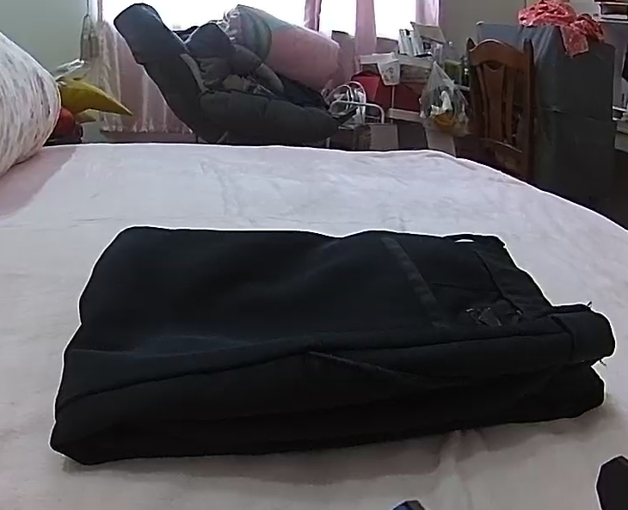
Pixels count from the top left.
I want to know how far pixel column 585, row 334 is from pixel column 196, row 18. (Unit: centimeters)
246cm
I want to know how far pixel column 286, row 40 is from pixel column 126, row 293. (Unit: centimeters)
169cm
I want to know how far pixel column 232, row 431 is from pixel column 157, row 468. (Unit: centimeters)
4cm
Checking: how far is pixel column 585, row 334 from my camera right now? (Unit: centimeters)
28cm
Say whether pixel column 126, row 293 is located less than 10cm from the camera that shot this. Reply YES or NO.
NO
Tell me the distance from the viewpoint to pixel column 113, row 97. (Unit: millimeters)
2220mm
